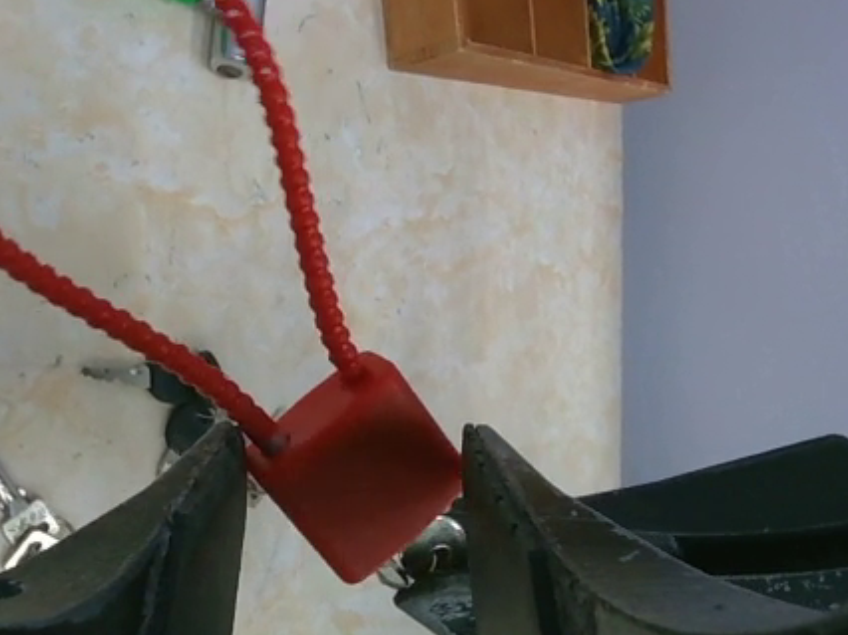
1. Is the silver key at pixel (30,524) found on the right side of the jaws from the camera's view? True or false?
false
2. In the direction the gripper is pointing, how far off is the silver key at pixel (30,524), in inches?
2.0 in
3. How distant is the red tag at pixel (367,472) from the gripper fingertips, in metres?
0.010 m
